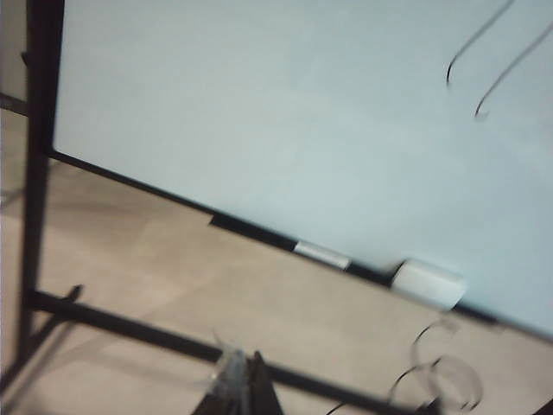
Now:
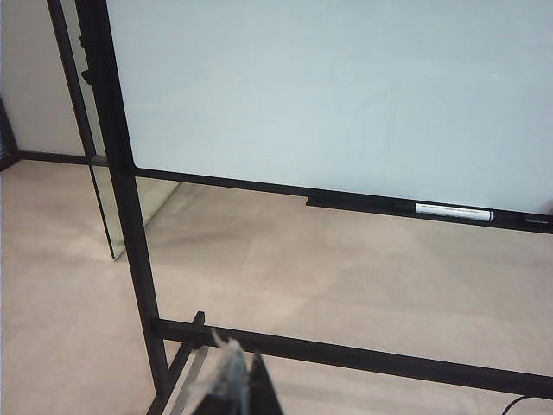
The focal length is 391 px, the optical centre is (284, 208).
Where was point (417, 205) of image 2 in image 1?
[299, 243]
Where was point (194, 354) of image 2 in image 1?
[61, 326]
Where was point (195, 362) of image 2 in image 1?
[61, 335]
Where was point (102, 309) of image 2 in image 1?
out of view
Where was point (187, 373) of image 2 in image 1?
[51, 344]
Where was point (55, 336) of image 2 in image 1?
out of view
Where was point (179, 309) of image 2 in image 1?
[53, 276]
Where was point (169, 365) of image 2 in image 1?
[33, 333]
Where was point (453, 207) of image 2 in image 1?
[323, 250]
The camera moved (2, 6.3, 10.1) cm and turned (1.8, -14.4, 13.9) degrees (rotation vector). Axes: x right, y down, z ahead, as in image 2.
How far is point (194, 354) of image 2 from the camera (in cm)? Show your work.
Match in image 1: (61, 326)
Lens distortion: small
Corrected for the turn = (61, 326) rotated by (-1.8, 14.4, -13.9) degrees = (207, 363)
Disparity in x = 207 - 194 = 13 px
Pixels from centre = 207 - 284 = -77 px
Depth = (focal length * move right - pixels from centre * move ahead) / disparity = (391 * 2 - (-77) * 10.1) / 13 = (782 - (-777.7)) / 13 = 1559.7 / 13 = 120.0 cm
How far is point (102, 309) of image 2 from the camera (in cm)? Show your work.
Match in image 1: out of view, so can't triangulate
Depth ≈ 132.9 cm
